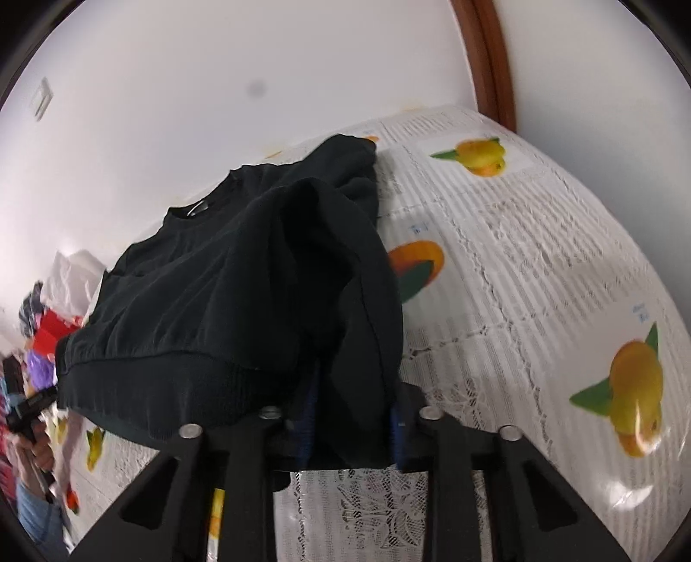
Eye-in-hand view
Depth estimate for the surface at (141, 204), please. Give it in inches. 17.1 in.
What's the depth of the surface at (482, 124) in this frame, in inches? 10.2 in.
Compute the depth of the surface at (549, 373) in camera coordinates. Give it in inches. 4.0 in.
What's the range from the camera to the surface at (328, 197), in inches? 4.6 in.
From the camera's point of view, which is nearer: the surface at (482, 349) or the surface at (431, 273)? The surface at (482, 349).
